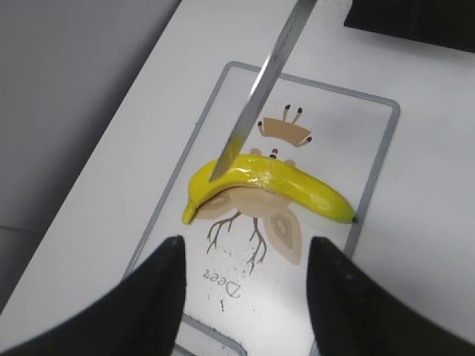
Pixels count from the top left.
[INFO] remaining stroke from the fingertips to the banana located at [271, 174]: 25.2 centimeters.
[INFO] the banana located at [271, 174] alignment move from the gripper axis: Right by 3.0 centimeters, down by 6.7 centimeters.
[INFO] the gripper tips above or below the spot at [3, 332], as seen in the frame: Above.
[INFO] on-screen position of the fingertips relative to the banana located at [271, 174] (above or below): Below.
